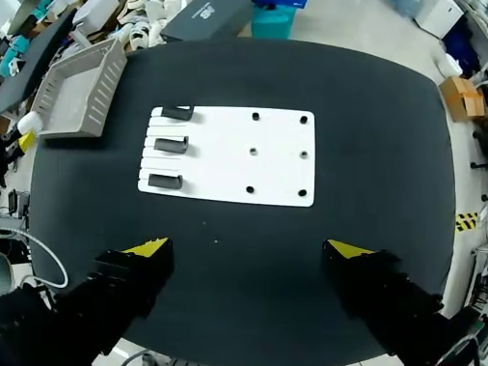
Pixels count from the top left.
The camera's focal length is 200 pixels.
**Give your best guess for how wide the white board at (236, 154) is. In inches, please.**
6.2

